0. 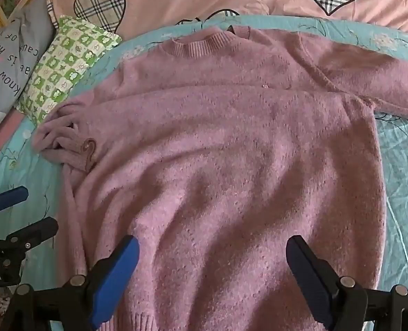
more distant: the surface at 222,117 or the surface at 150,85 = the surface at 150,85
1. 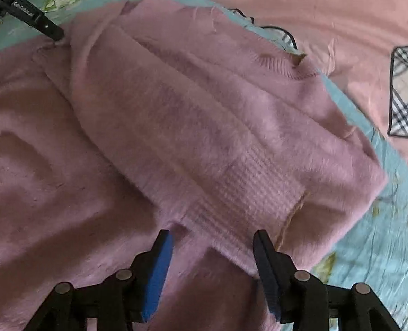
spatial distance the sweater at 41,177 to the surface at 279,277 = 17.2 centimetres
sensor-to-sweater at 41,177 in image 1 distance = 13.2 centimetres
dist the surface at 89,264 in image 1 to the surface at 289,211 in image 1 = 14.0 centimetres
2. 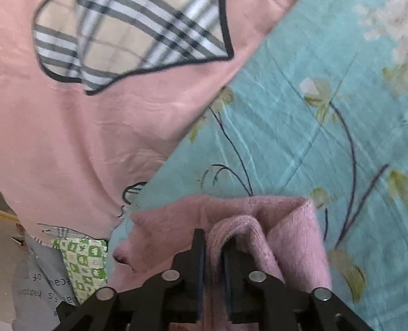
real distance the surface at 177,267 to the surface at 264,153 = 7.4 centimetres
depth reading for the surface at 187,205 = 14.1 centimetres
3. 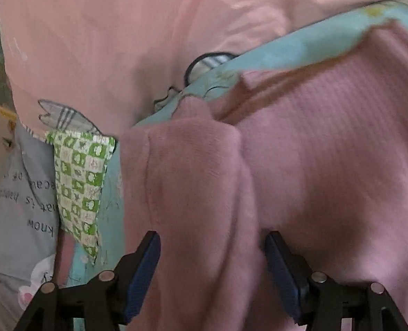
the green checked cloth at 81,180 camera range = 45.3 centimetres
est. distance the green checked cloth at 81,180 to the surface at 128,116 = 23.4 centimetres
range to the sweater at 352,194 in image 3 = 7.7 centimetres
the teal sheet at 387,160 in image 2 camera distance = 5.7 centimetres
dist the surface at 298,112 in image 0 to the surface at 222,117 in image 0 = 9.3 centimetres
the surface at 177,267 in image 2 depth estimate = 8.4 centimetres
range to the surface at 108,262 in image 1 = 12.0 centimetres
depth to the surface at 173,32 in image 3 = 17.5 centimetres
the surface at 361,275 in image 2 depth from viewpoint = 5.9 centimetres
